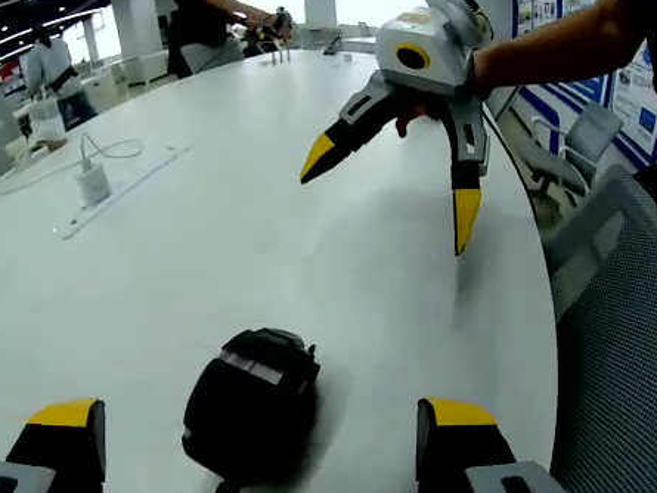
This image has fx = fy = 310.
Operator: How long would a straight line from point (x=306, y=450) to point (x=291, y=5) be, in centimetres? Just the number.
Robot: 603.7
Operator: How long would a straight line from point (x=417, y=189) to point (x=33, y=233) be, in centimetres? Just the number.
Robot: 58.6
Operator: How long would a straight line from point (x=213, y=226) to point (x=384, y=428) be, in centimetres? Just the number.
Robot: 27.6
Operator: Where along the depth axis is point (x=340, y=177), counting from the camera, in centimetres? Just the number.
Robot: 43.3
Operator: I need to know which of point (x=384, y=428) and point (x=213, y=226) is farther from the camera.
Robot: point (x=213, y=226)
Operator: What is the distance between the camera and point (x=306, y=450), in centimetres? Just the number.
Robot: 17.5
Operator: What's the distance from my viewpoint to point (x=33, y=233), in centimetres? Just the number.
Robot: 31.8
